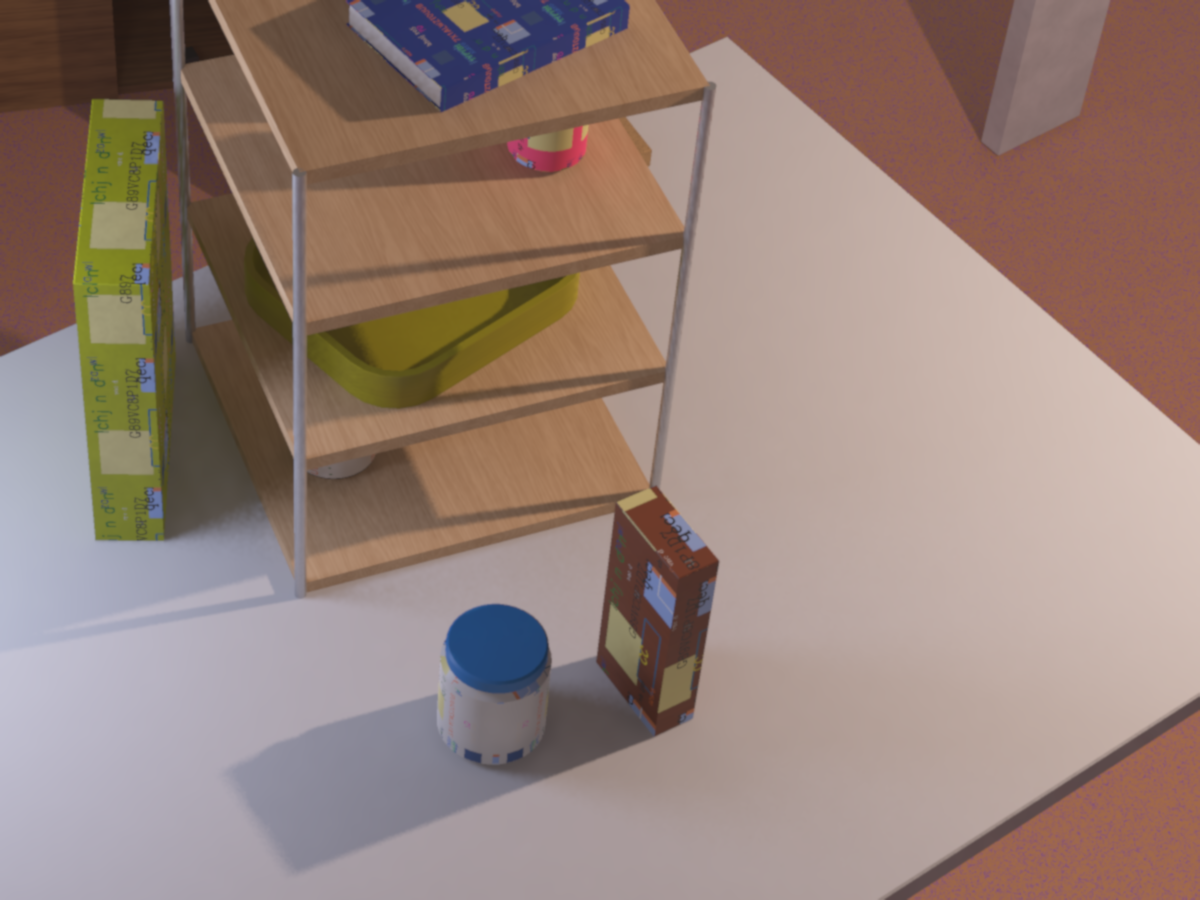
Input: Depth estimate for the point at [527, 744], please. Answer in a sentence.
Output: That's 2.19 metres.
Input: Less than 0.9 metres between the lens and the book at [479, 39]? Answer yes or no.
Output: No.
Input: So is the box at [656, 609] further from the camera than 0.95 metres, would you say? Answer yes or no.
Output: Yes.
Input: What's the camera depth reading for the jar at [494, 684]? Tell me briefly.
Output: About 2.12 metres from the camera.
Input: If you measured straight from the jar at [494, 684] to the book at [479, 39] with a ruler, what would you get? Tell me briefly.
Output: approx 0.49 metres
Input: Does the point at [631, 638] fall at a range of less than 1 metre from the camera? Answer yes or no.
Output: No.
